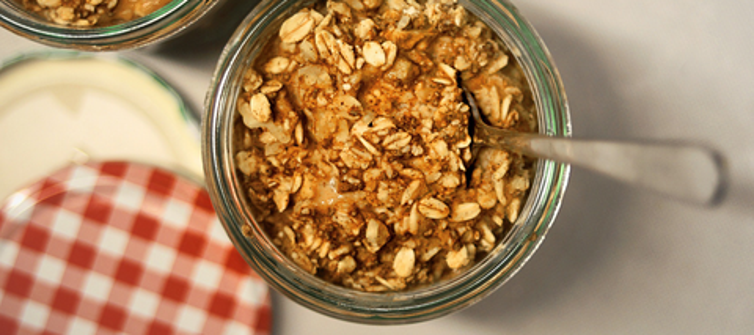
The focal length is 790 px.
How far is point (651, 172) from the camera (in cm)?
20.8
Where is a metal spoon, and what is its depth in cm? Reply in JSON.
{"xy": [619, 159], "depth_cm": 22.2}
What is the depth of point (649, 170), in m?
0.21
